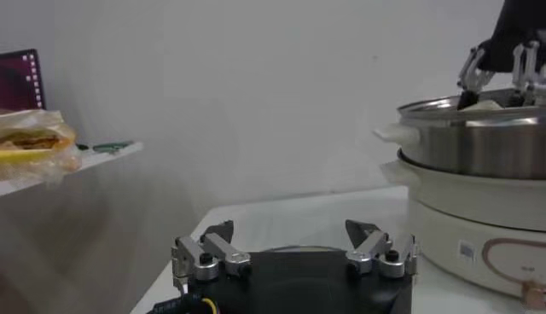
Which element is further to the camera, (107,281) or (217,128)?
(107,281)

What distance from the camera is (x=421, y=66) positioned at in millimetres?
658

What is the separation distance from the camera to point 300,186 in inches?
29.53

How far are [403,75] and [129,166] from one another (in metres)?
0.762

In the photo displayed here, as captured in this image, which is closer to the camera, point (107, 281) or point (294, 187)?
point (294, 187)

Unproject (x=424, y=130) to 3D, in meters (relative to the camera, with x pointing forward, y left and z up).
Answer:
(0.358, -0.191, 0.037)

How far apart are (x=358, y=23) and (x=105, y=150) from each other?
610 millimetres

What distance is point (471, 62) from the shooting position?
390 mm

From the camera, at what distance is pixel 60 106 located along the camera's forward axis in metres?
0.766

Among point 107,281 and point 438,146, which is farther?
point 107,281

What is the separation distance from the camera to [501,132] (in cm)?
28.3

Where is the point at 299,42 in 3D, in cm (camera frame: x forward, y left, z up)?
(67.0, -5.6, 28.1)

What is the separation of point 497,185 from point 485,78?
178 millimetres

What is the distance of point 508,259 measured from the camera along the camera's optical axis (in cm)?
30.9

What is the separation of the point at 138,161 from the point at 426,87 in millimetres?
775

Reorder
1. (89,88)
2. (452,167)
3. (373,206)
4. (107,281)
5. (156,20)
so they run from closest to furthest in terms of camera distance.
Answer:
(452,167) → (373,206) → (156,20) → (89,88) → (107,281)

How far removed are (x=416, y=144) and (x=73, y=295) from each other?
1107 millimetres

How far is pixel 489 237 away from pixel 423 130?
0.474 ft

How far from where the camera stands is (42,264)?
0.894m

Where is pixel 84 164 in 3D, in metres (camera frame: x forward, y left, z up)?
(0.468, 0.321, -0.008)

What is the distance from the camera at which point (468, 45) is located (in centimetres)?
63.7

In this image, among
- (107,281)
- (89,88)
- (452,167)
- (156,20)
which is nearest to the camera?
(452,167)

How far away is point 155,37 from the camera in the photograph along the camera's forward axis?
2.292 feet
